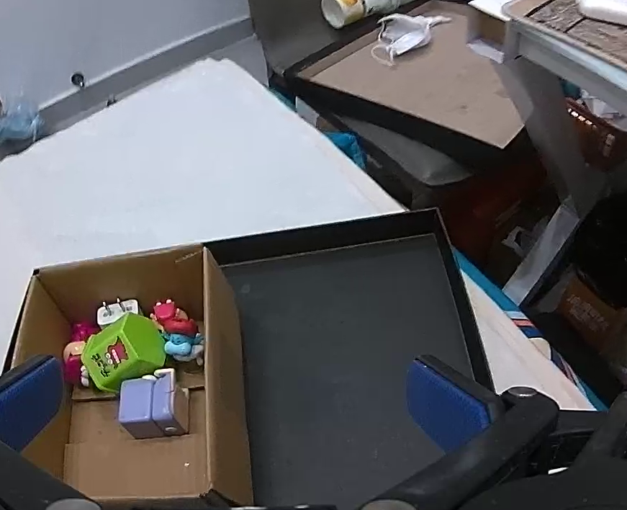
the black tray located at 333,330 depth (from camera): 0.43 metres
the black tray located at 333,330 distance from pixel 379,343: 0.04 metres
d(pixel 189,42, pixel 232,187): 1.24 metres
